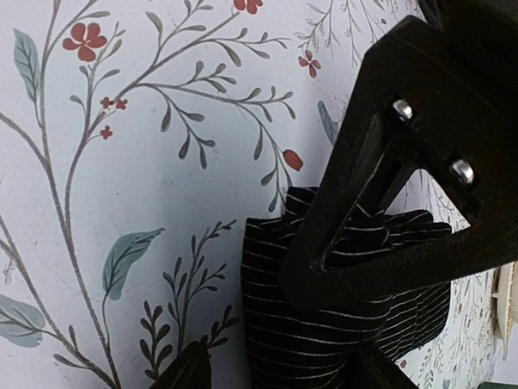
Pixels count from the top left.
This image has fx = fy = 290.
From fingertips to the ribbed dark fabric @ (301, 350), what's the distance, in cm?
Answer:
1.3
